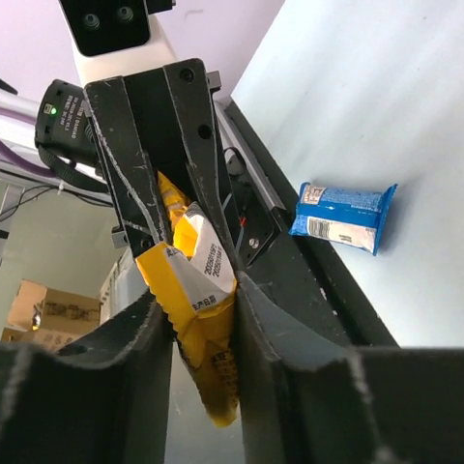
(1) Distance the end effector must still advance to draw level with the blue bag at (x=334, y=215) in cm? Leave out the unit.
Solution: 17
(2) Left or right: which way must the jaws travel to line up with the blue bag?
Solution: right
